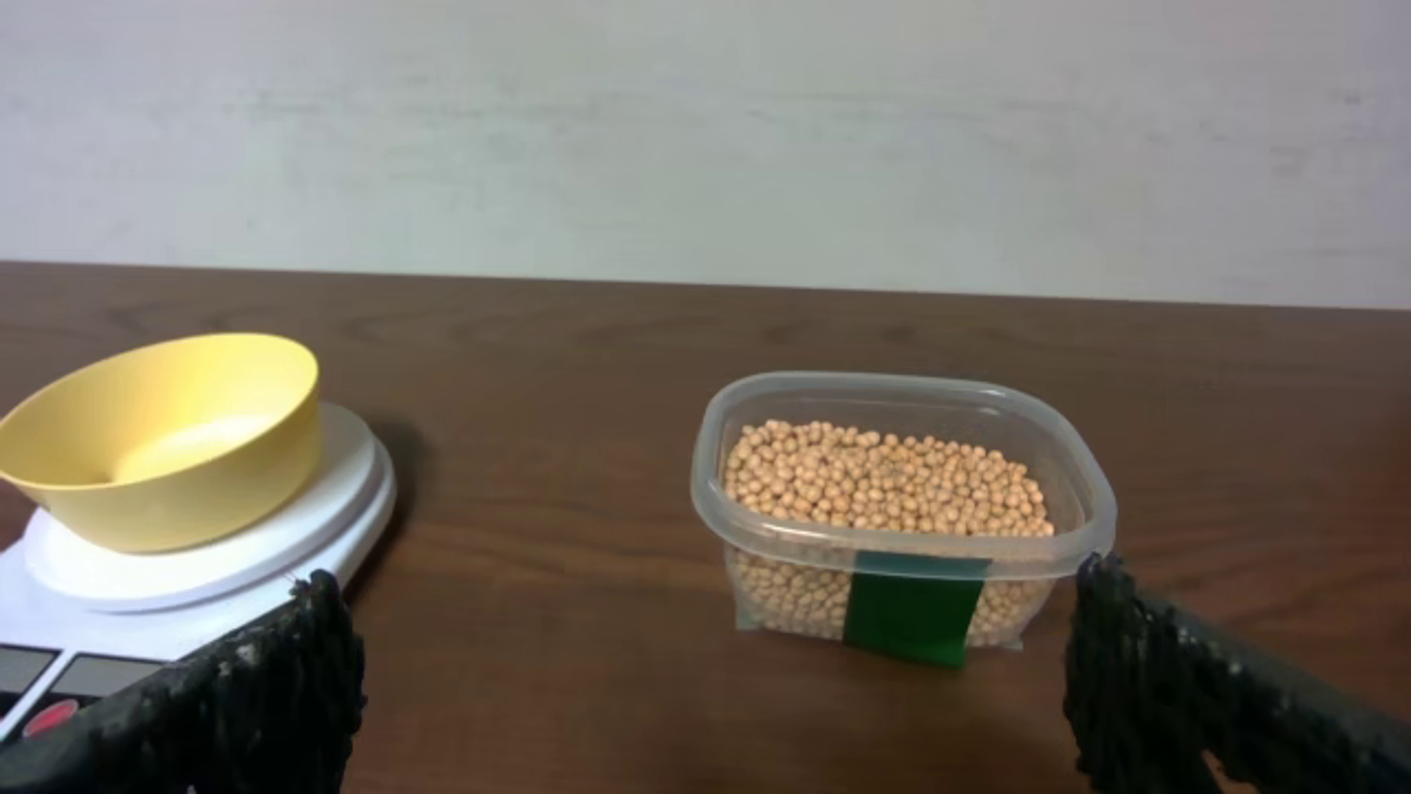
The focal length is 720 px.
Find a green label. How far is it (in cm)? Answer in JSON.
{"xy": [909, 609], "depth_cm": 27.0}
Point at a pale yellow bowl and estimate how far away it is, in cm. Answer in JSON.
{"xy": [164, 442], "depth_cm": 33.7}
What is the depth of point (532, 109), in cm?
55.0
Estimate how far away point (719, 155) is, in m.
0.55
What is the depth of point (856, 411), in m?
0.34
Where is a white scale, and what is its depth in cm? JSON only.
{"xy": [111, 614], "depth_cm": 28.4}
